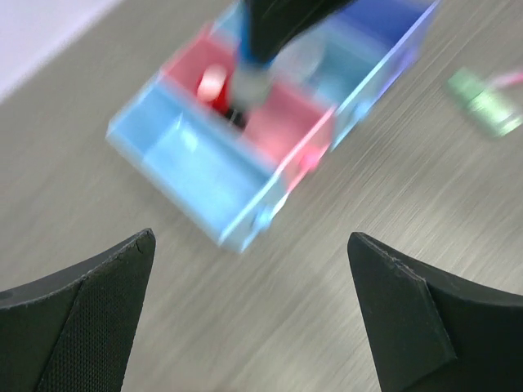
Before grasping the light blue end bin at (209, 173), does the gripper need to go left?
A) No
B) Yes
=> B) Yes
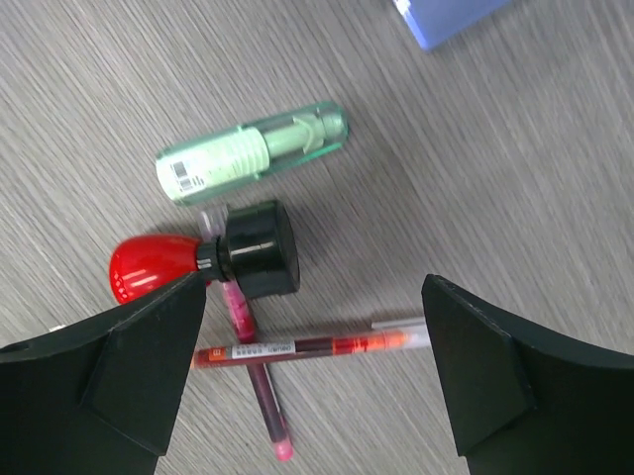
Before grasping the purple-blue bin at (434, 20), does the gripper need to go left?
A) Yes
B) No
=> B) No
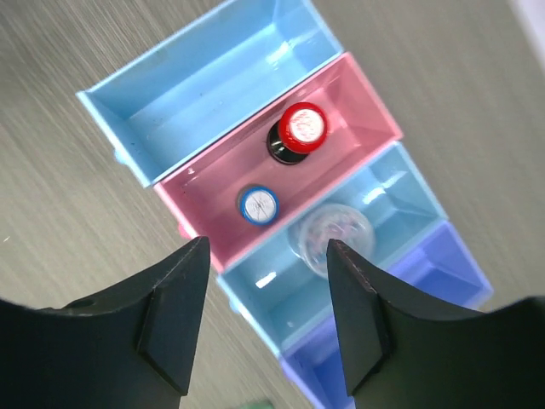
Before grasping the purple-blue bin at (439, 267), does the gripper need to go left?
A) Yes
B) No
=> B) No
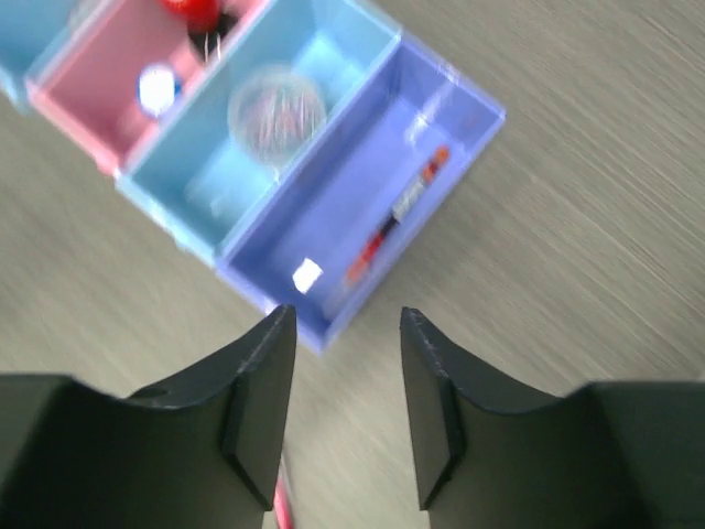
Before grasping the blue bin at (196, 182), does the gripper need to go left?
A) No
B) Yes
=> B) Yes
